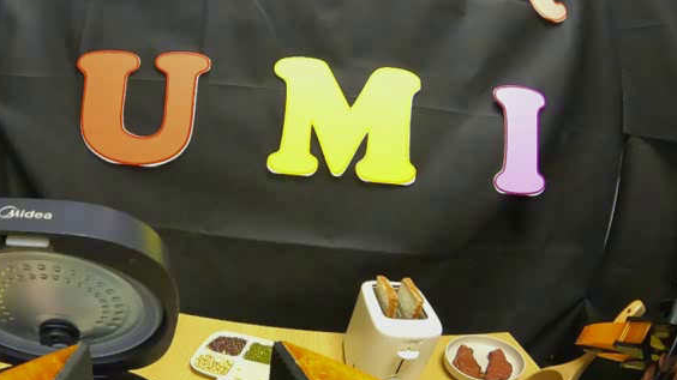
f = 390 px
Operator: Which is nearer to the camera, would you say: pixel <93, 154> or pixel <120, 276>?
Robot: pixel <120, 276>
Operator: Looking at this photo, is pixel <389, 318> or pixel <81, 315> farther from where the picture was taken?
Robot: pixel <389, 318>
Operator: Let me check the distance from pixel <389, 318> to pixel <457, 14>.
Robot: 77.1 centimetres
Operator: Let me know whether pixel <457, 14> is farther from the camera than 40 centimetres. True or false?
Robot: true
Operator: How far does pixel <100, 145> sit from pixel <249, 31>?
Robot: 45.4 centimetres
Operator: Checking: how far is pixel <249, 31> from my camera right now?
Robot: 77.3 centimetres
Operator: What is the distance between pixel <81, 315> and pixel <93, 154>, measured point to point?
Robot: 61.7 centimetres
